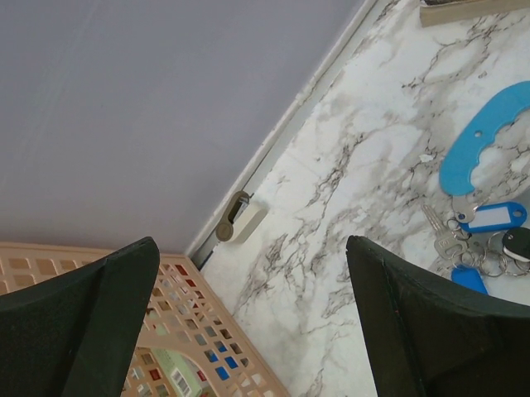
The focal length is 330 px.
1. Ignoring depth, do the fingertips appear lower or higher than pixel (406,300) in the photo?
higher
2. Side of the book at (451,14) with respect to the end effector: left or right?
right
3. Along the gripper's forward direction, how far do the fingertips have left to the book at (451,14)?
26.3 centimetres
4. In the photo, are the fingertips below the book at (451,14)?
yes
